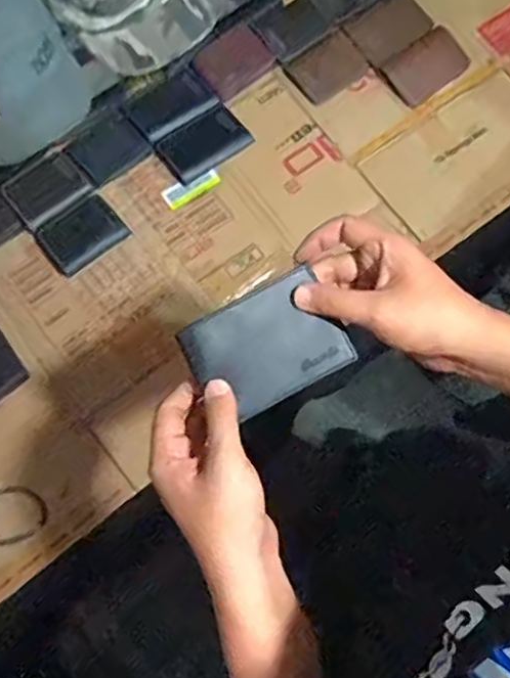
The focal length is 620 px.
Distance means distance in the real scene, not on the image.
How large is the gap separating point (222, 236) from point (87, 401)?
0.319 meters

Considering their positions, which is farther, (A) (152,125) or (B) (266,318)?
(A) (152,125)

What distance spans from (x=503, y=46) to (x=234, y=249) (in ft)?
1.973

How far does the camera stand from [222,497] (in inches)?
15.87

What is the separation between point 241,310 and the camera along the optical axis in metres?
0.461

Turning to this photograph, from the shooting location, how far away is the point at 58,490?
0.852 m

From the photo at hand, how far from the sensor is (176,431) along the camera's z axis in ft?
1.479

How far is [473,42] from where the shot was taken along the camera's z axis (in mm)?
1039

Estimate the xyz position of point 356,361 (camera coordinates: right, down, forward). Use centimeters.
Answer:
(7.6, 1.7, 45.7)

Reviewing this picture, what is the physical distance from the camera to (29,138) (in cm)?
74.1

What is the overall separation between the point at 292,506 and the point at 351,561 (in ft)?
0.181

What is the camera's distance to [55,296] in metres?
0.923

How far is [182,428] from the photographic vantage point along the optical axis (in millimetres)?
453

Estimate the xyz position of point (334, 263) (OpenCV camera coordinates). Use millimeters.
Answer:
(62, -58, 477)

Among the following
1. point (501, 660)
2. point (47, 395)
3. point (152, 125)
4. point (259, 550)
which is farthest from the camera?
point (152, 125)

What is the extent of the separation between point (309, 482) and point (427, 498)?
8.1cm

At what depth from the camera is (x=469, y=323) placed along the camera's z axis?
1.387 ft

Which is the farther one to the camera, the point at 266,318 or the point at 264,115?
the point at 264,115

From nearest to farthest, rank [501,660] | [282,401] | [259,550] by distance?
1. [501,660]
2. [259,550]
3. [282,401]

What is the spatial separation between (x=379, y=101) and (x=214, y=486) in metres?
0.798

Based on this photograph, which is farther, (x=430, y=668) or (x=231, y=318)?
(x=231, y=318)

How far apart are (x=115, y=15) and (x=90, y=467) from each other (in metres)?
0.579

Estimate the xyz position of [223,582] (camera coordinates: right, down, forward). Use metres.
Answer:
(-0.020, 0.157, 0.397)
